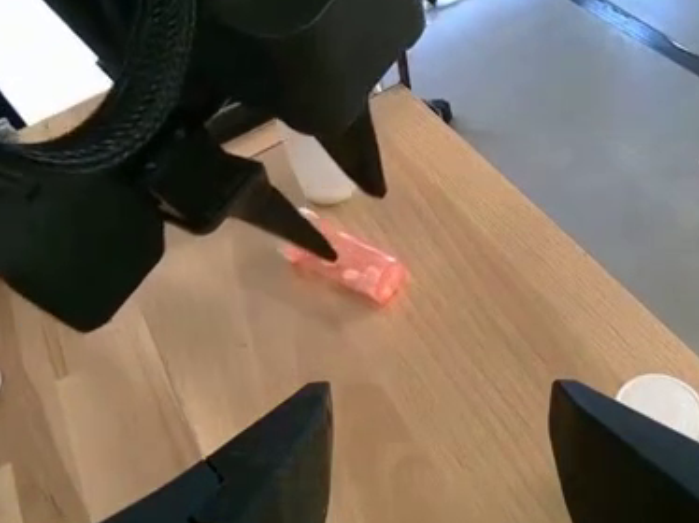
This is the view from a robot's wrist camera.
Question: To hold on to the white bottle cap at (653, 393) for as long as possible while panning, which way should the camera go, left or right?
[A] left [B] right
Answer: B

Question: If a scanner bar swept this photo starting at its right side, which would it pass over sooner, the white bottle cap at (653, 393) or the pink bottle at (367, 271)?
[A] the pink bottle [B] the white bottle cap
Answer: B

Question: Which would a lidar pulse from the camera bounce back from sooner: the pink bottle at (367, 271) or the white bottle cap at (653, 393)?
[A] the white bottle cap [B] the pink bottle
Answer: A

